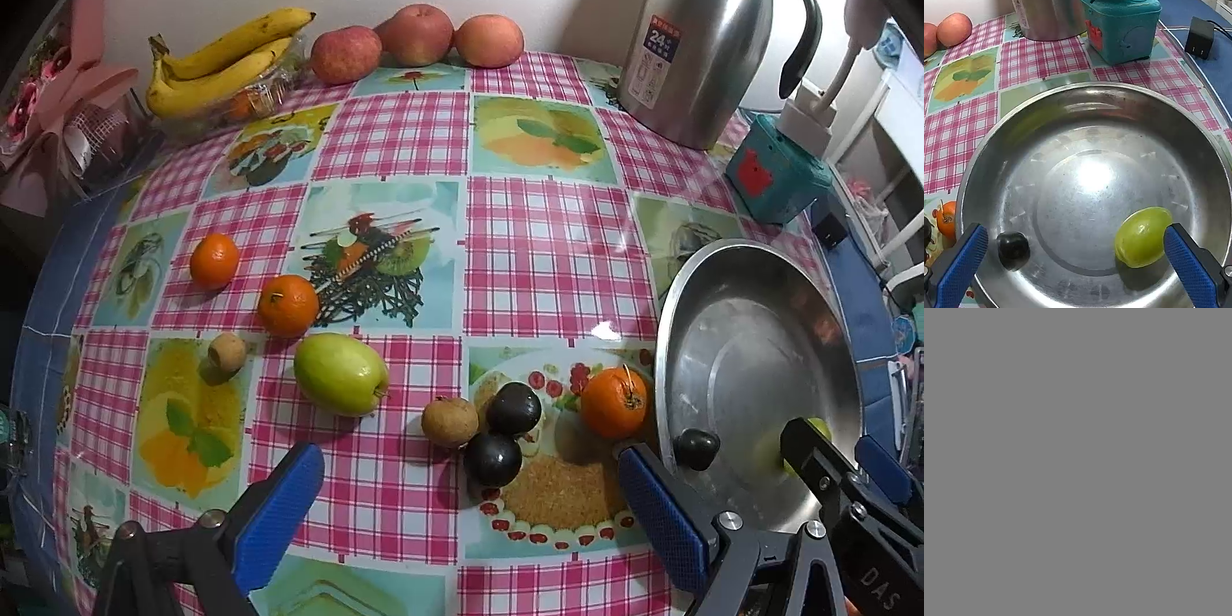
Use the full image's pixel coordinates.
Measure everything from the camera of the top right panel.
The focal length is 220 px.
[request] Which one is closer to the lens, the black charger at x=1201, y=39 or the dark plum at x=1012, y=250, in this image?
[reply] dark plum
[request] please estimate depth for pixel x=1138, y=249
In cm, please. Leave out the unit.
[reply] 13.5
[request] Find the distance between the steel bowl at x=1212, y=147 and the camera. In cm, please. Leave out the unit.
[reply] 16.7
[request] Camera distance of the green fruit at x=1141, y=236? In cm, please. Leave out the unit.
[reply] 13.8
[request] Measure how far the steel bowl at x=1212, y=147 and the green fruit at x=1141, y=236 are from each other. In cm, please. Leave out the unit.
[reply] 10.1
[request] how far apart the dark plum at x=1012, y=250 and the black charger at x=1201, y=39
In cm, please. Leave out the unit.
[reply] 33.8
[request] Between pixel x=1049, y=177 and pixel x=1195, y=37, what's the distance? In cm, please. Leave out the unit.
[reply] 27.1
[request] checking depth order, pixel x=941, y=249 or pixel x=1195, y=37 nearer the camera?
[reply] pixel x=941, y=249
